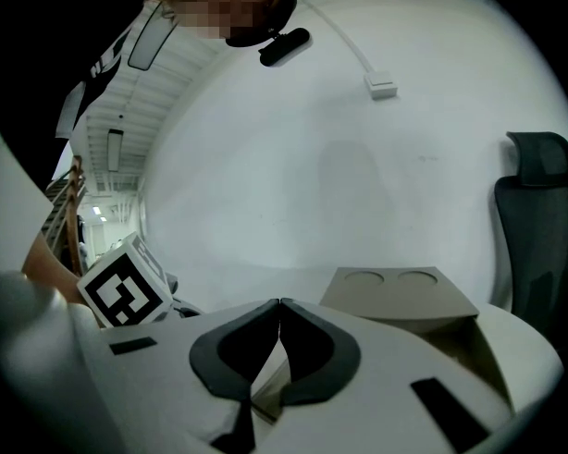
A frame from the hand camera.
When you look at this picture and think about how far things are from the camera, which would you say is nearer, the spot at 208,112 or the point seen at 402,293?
The point seen at 402,293.
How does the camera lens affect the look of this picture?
It is a wide fisheye view, with curved lines and dark corners around the edges.
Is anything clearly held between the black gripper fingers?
No, nothing is clearly held.
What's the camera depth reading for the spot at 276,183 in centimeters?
49.7 cm.
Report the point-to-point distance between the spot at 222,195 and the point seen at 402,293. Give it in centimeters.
74.1 cm.
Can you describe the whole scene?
A wrist or gripper camera looks past two black gripper fingers toward a white wall in an indoor room. A grey-brown box-like object with two round shapes on its top sits on the right, and a black office chair is at the right edge. On the left there is a white cube with a black square marker, next to a person in dark clothing who is partly in view.
